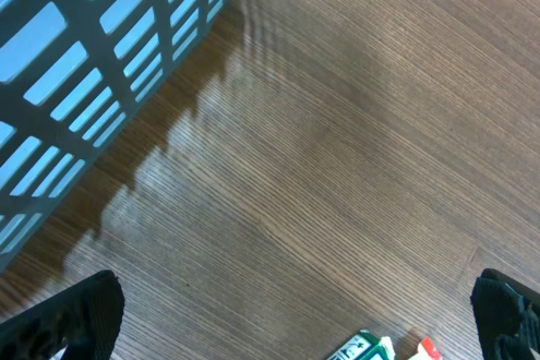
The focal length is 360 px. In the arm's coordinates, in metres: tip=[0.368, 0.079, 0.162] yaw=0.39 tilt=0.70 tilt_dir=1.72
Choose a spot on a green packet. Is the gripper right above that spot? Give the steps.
Green packet: at (362, 344)
Where the gripper would land: (250, 260)
Error right in the picture: about 0.079 m
Error up in the picture: about -0.056 m
Picture right, in the arm's axes = (cos(yaw), sin(yaw)) = (cos(0.39), sin(0.39)) = (0.925, 0.380)
Picture up, in the arm's axes = (-sin(yaw), cos(yaw)) = (-0.380, 0.925)
Move = error right * picture right + error up * picture up = 0.079 * (0.925, 0.380) + (-0.056) * (-0.380, 0.925) = (0.094, -0.022) m
New position = tip + move = (0.368, 0.079) + (0.094, -0.022) = (0.462, 0.057) m
Distance to move = sqrt(0.094^2 + (-0.022)^2) = 0.097 m
Lined up (within 0.02 m)? 0.097 >= 0.02, so no
